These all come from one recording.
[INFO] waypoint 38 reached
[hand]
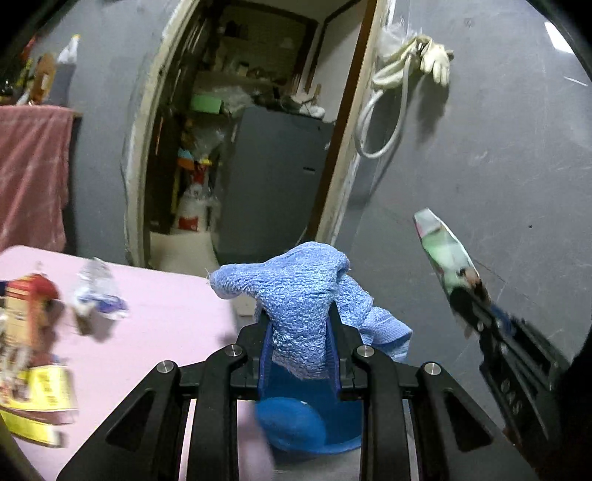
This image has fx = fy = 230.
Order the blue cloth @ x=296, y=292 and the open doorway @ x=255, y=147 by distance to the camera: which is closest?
Between the blue cloth @ x=296, y=292 and the open doorway @ x=255, y=147, the one that comes first in depth is the blue cloth.
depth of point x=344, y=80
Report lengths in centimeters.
The distance between the lens and point x=344, y=80 is 106.2 cm.
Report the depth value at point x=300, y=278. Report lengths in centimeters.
The estimated depth of point x=300, y=278 from the camera is 11.1 cm.
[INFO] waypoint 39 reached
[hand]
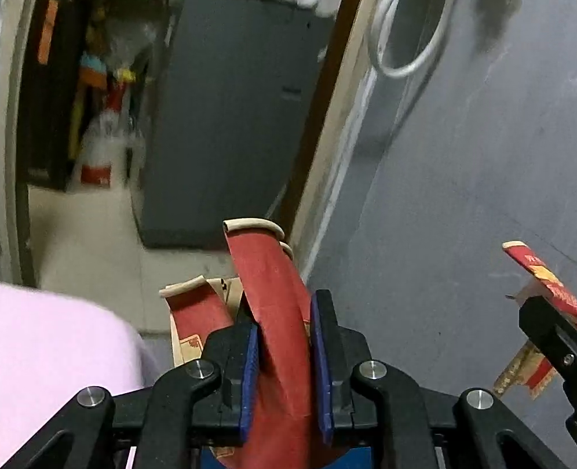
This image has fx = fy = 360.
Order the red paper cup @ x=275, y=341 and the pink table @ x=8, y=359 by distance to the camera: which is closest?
Looking at the red paper cup @ x=275, y=341 and the pink table @ x=8, y=359, what sits nearer the lens is the red paper cup.
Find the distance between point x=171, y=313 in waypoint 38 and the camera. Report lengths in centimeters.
Point x=171, y=313 in waypoint 38 sits 20.5 cm from the camera.
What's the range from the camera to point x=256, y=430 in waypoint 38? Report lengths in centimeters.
The camera is separated from point x=256, y=430 in waypoint 38 by 12.3 cm.
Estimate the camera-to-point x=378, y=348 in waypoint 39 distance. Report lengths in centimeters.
Point x=378, y=348 in waypoint 39 sits 79.0 cm from the camera.
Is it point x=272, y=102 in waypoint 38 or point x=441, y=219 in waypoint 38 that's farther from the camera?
For point x=272, y=102 in waypoint 38 versus point x=441, y=219 in waypoint 38, the deeper object is point x=272, y=102 in waypoint 38.
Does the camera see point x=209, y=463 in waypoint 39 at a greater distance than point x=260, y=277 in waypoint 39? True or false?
True
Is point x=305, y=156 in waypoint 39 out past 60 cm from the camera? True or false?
True
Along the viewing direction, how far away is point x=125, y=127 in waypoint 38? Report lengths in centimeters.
Looking through the camera, point x=125, y=127 in waypoint 38 is about 44.9 cm away.
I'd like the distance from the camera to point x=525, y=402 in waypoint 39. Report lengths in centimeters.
Along the camera's viewing axis, point x=525, y=402 in waypoint 39 is 44.2 cm out.
